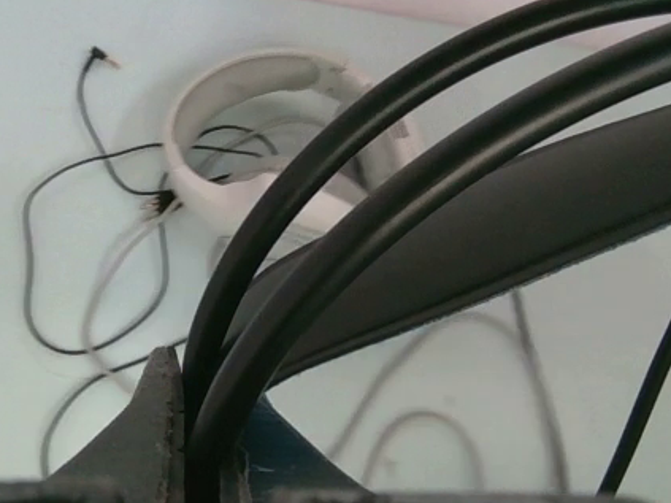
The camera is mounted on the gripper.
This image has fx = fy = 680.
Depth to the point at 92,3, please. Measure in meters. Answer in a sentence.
Measured from the camera, the point at 92,3 is 0.603 m away.

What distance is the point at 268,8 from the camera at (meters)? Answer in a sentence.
The estimated depth of the point at 268,8 from the camera is 0.656 m.

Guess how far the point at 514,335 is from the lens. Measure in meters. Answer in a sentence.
The point at 514,335 is at a depth of 0.565 m.

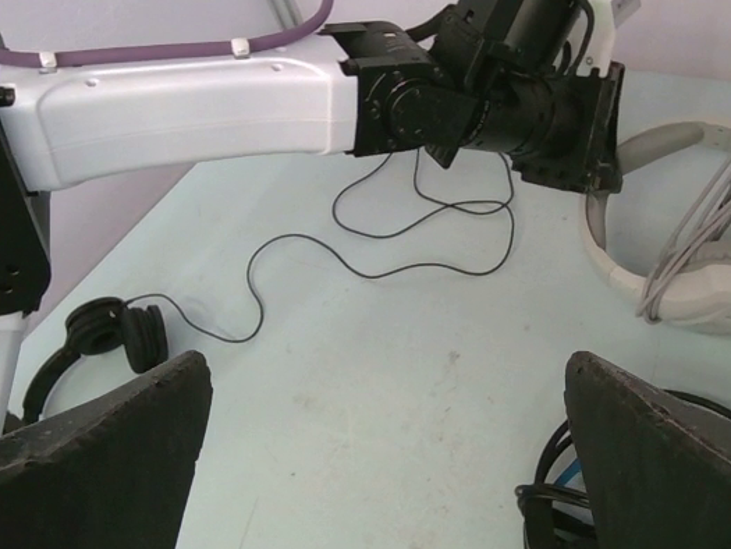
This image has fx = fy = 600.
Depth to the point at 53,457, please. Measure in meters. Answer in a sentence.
Measured from the camera, the point at 53,457 is 0.085 m away.

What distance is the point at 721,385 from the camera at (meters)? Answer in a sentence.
The estimated depth of the point at 721,385 from the camera is 0.452 m.

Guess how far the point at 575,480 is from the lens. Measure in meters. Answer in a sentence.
The point at 575,480 is at a depth of 0.424 m.

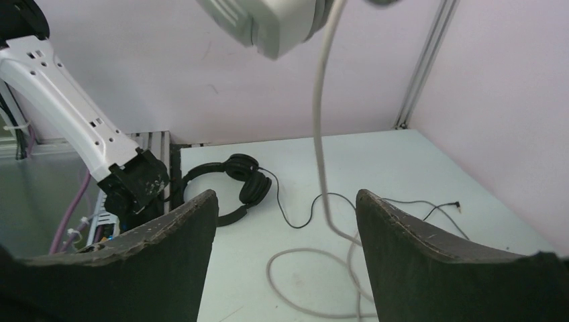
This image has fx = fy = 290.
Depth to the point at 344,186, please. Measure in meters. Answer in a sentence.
Measured from the camera, the point at 344,186 is 0.656 m away.

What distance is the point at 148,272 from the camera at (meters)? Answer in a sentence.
The estimated depth of the point at 148,272 from the camera is 0.076 m.

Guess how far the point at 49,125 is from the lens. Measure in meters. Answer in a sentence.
The point at 49,125 is at a depth of 0.643 m.

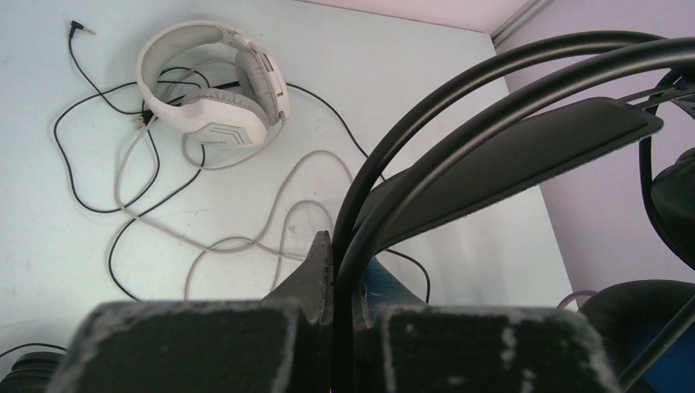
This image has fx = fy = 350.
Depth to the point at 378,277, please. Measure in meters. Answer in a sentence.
Measured from the camera, the point at 378,277 is 0.096 m away.

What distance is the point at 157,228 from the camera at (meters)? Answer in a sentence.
The estimated depth of the point at 157,228 from the camera is 0.464 m.

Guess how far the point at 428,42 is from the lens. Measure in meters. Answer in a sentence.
The point at 428,42 is at a depth of 0.794 m.

